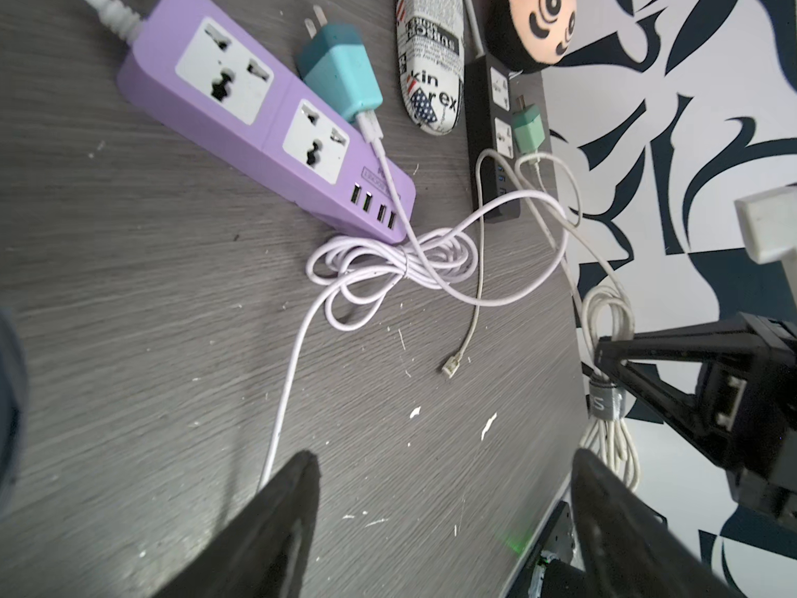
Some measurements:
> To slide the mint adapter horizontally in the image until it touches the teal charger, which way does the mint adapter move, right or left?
Left.
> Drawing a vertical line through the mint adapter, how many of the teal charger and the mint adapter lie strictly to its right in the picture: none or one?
None.
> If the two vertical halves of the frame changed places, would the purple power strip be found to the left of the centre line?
No.
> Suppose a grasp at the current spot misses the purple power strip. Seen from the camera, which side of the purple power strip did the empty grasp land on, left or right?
Right.
